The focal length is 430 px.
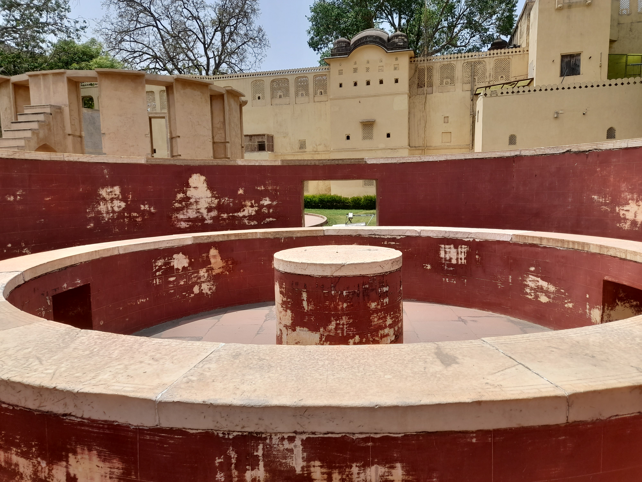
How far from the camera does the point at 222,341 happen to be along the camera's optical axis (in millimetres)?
6484

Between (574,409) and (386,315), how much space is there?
3510 millimetres

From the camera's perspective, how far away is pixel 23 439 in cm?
211

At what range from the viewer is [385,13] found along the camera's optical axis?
32.0m

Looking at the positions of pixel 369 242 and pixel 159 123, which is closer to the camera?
pixel 369 242

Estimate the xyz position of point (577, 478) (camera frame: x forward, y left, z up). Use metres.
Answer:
(1.98, -1.17, -1.08)

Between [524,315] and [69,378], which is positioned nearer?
[69,378]

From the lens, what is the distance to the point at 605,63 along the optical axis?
66.6ft

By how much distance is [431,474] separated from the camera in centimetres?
192

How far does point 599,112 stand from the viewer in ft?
60.5

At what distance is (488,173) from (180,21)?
29907 millimetres

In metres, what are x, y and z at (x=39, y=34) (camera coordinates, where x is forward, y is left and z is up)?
(26.58, 17.29, 12.65)

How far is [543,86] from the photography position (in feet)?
62.4

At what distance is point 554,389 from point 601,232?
6840 mm

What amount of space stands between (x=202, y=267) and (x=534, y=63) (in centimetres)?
2098

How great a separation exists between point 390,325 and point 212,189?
5587mm

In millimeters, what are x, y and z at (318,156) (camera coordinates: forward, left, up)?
(29125, 167, 5657)

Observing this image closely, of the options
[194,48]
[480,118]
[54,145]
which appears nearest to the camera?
[54,145]

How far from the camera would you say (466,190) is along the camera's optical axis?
9195 millimetres

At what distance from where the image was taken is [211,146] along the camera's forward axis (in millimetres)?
13547

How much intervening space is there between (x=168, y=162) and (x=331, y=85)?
20.3 meters

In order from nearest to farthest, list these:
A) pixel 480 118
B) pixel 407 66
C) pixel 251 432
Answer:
pixel 251 432, pixel 480 118, pixel 407 66

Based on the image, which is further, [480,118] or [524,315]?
[480,118]
